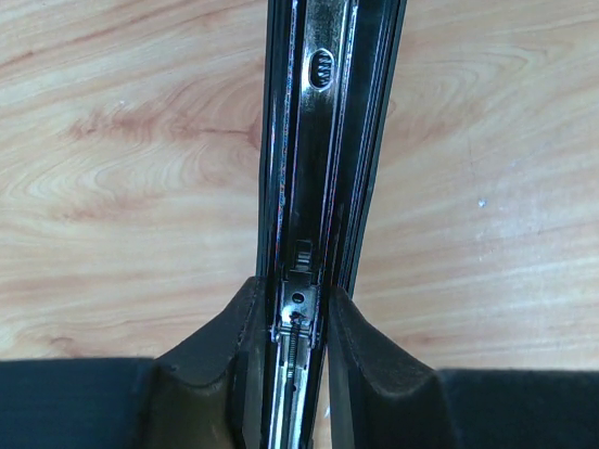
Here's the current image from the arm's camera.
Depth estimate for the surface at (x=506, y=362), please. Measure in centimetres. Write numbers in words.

nineteen centimetres

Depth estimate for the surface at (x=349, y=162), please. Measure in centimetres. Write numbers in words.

thirteen centimetres

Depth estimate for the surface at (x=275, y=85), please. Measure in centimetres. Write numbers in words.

thirteen centimetres

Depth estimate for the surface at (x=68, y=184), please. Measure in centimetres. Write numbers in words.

twenty-one centimetres

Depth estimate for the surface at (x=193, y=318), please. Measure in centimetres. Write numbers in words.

twenty-one centimetres

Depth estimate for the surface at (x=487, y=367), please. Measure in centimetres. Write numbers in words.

nineteen centimetres

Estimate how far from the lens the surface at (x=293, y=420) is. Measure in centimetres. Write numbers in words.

sixteen centimetres

